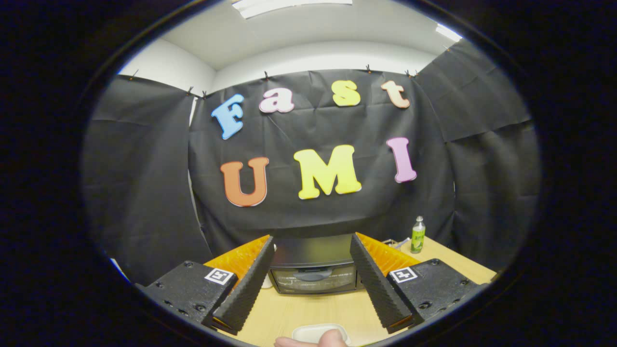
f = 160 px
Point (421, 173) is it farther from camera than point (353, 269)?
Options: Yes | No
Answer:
Yes
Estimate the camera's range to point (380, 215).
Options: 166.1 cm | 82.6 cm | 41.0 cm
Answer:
82.6 cm
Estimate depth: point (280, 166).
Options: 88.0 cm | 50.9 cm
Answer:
88.0 cm
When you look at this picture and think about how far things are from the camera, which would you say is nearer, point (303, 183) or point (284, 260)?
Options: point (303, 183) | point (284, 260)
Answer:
point (284, 260)
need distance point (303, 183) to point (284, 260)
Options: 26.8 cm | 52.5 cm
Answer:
52.5 cm
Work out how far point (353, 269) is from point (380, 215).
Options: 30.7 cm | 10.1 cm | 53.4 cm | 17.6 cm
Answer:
53.4 cm
